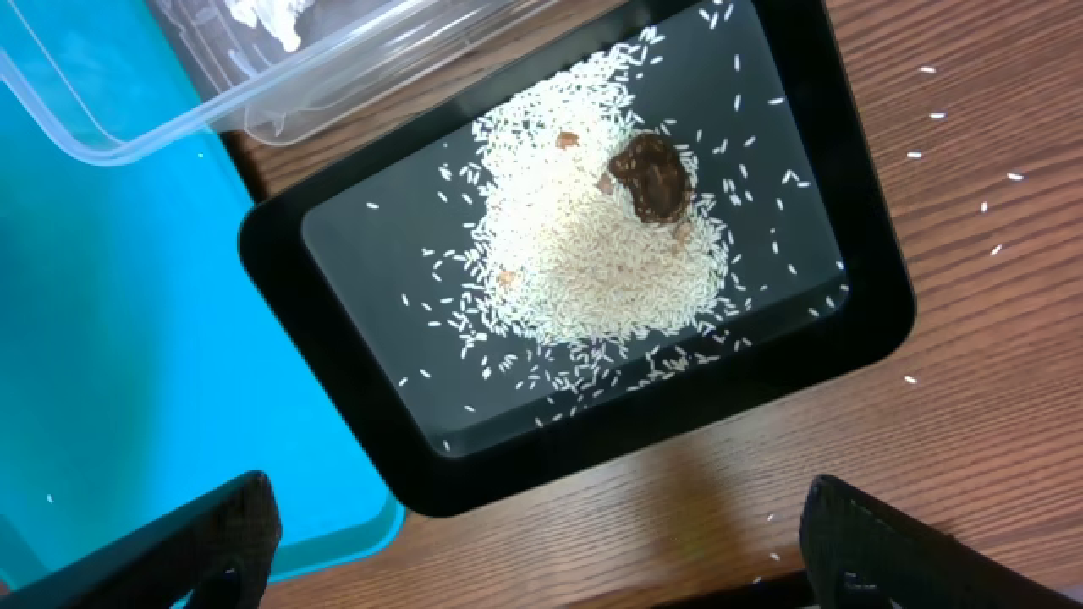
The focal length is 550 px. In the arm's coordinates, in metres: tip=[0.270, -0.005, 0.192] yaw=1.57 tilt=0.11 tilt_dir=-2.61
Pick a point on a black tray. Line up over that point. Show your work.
Black tray: at (329, 251)
Spot straight below the gripper: (561, 245)
Gap right in the picture ≈ -0.123 m
Gap up in the picture ≈ -0.006 m
Picture right, in the arm's axes = (cos(yaw), sin(yaw)) = (cos(1.57), sin(1.57)) = (0.001, 1.000)
Picture up, in the arm's axes = (-sin(yaw), cos(yaw)) = (-1.000, 0.001)
Move = gap right × picture right + gap up × picture up = -0.123 × (0.001, 1.000) + (-0.006) × (-1.000, 0.001) = (0.006, -0.123) m
Goal = tip + move = (0.270, -0.005) + (0.006, -0.123) = (0.276, -0.128) m
Length of the move = √(0.006² + (-0.123)²) = 0.123 m
Already lined up (within 0.02 m)? 0.123 ≥ 0.02, so no
